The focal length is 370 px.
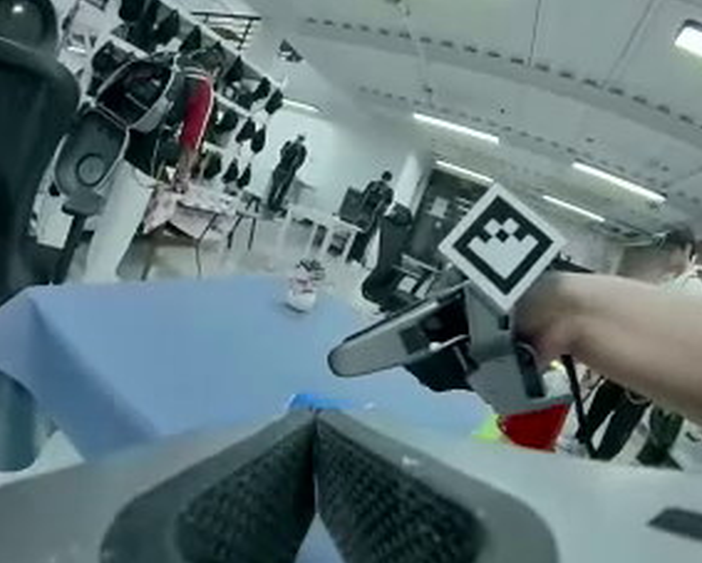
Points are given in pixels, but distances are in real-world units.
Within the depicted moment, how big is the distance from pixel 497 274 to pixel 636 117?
4.000 m

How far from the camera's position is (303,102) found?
4.997m

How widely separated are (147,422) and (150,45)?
2712mm

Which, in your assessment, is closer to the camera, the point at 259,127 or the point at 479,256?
the point at 479,256

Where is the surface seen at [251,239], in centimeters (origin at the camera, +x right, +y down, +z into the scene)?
(-121.7, -50.5, 445.5)

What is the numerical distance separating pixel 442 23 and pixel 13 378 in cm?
386.2

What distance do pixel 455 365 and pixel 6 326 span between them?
1.648 ft

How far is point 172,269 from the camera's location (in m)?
2.731

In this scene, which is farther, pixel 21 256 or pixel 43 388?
pixel 21 256

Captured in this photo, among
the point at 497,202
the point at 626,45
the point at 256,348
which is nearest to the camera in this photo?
the point at 497,202

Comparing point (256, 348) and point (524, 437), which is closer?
point (524, 437)

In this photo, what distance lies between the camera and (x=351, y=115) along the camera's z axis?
193.62 inches

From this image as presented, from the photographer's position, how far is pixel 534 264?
0.245 metres

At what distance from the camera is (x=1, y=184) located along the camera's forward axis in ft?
1.840

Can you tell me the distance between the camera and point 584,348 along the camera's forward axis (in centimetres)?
25.8

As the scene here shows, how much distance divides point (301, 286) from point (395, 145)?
4633 millimetres

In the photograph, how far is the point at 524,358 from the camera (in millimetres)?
271

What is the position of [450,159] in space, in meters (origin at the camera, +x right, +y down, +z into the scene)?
(1.501, -1.771, 5.304)

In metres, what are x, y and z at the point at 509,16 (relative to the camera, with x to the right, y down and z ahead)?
(1.348, -2.088, 2.478)

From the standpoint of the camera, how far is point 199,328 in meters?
0.505

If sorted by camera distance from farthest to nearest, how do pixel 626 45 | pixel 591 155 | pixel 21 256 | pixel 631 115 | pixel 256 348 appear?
pixel 591 155 → pixel 631 115 → pixel 626 45 → pixel 21 256 → pixel 256 348

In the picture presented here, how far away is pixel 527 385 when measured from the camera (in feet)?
0.878

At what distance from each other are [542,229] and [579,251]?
5.857 metres
